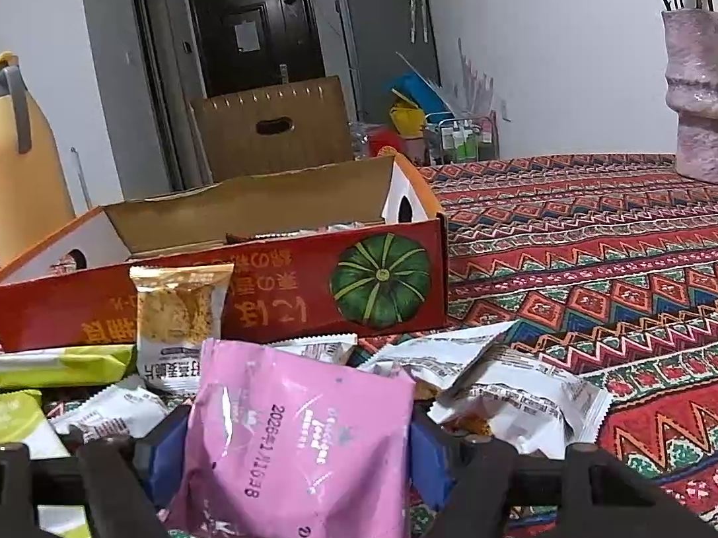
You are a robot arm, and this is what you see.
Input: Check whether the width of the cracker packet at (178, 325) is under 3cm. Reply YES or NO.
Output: NO
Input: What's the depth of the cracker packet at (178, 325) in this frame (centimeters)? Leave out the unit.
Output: 26.8
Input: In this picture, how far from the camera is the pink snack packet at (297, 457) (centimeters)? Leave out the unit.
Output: 11.8
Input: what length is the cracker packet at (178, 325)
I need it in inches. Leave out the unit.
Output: 2.7
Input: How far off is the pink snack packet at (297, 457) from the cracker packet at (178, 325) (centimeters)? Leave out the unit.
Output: 16.6
